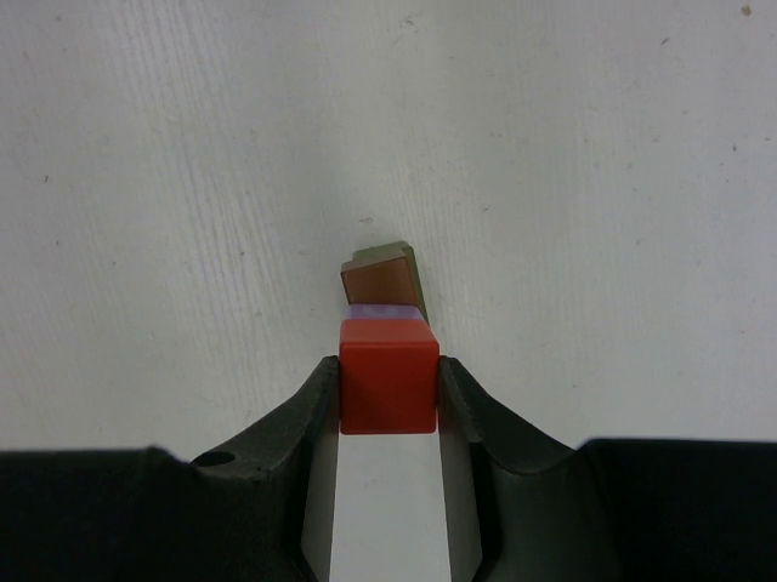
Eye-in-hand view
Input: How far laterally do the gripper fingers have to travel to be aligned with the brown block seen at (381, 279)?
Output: Left 0.6 cm
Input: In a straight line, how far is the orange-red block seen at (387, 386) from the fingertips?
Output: 1.1 cm
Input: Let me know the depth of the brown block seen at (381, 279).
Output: 20.1 cm
